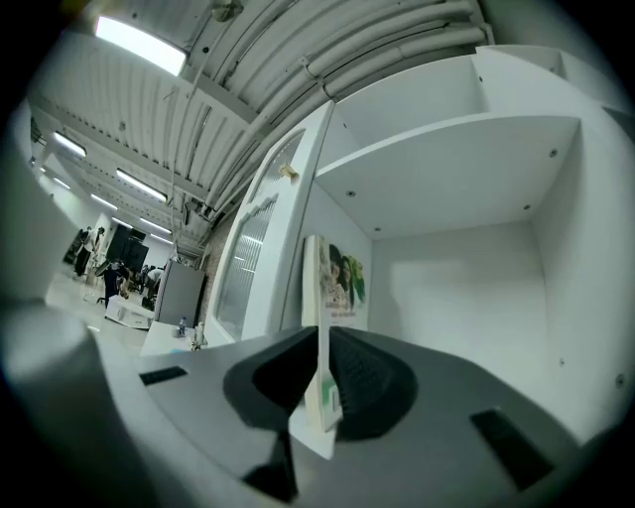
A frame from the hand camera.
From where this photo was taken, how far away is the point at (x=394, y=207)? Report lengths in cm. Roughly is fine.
24 cm

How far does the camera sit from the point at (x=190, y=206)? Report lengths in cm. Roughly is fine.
243 cm

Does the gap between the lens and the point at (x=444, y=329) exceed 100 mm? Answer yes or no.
Yes

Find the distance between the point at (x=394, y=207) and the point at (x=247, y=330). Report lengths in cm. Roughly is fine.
29 cm

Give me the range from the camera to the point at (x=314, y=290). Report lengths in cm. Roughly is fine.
15 cm

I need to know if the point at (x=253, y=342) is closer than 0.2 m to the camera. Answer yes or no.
Yes

